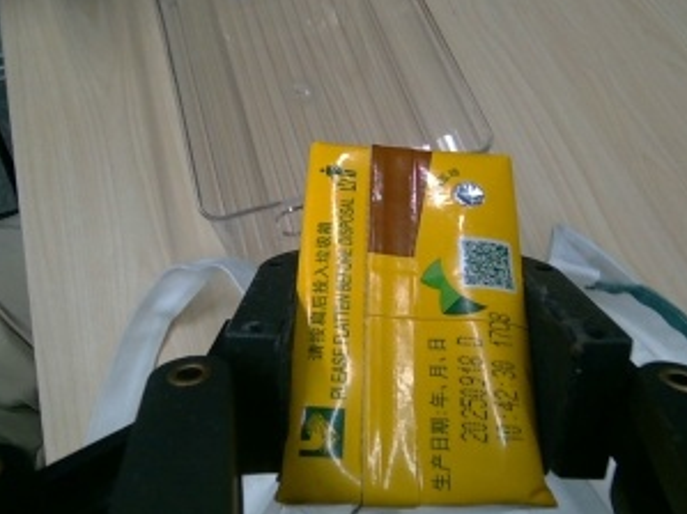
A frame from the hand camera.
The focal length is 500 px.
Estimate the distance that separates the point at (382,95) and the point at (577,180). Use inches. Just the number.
5.9
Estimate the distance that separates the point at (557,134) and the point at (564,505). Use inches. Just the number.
9.5
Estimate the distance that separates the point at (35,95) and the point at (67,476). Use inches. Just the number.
15.0
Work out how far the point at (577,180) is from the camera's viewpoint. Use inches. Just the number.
13.3
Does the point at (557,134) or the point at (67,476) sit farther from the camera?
point at (557,134)
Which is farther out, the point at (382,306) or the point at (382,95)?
point at (382,95)
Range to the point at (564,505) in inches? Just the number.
10.3
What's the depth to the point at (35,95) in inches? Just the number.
14.2
